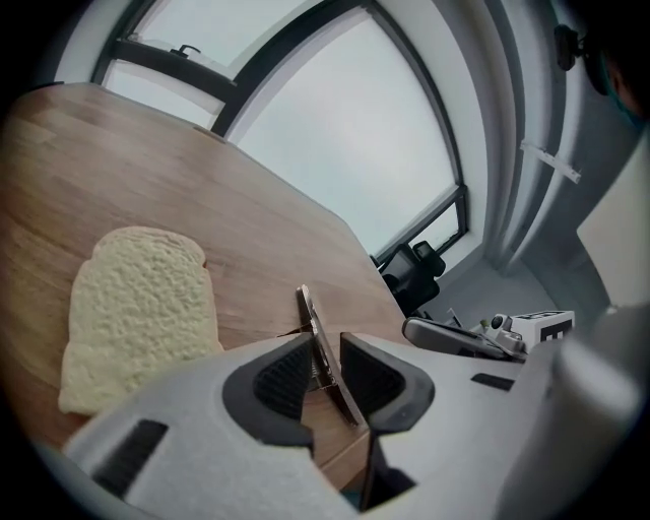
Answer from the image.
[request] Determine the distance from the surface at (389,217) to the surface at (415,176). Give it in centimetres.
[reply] 41.7 centimeters
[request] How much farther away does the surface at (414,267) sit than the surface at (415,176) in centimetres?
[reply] 16.4 centimeters
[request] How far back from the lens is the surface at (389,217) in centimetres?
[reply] 129.1 centimeters
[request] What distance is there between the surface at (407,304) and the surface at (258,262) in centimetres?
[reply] 120.4 centimeters
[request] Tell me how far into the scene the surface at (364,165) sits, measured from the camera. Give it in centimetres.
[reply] 89.6 centimeters
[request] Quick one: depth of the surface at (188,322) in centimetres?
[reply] 7.5 centimeters
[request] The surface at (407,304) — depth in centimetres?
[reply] 108.1 centimeters
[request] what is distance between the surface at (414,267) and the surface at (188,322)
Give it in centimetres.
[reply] 140.8 centimeters
